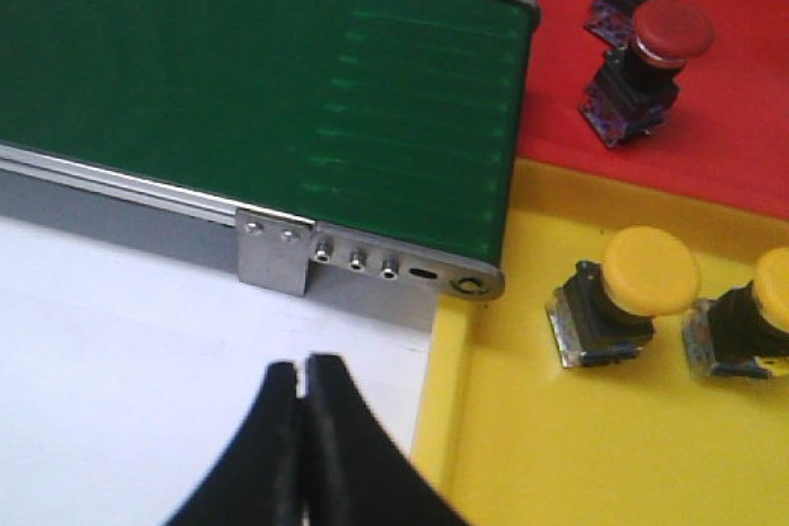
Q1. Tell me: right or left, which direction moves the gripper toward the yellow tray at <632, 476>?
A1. right

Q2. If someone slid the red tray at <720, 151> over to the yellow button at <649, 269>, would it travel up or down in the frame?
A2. down

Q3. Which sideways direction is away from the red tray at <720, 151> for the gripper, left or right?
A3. left

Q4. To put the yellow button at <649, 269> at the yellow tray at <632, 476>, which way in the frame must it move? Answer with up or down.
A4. down

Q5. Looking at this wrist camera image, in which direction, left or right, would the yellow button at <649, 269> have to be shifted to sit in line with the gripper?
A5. left

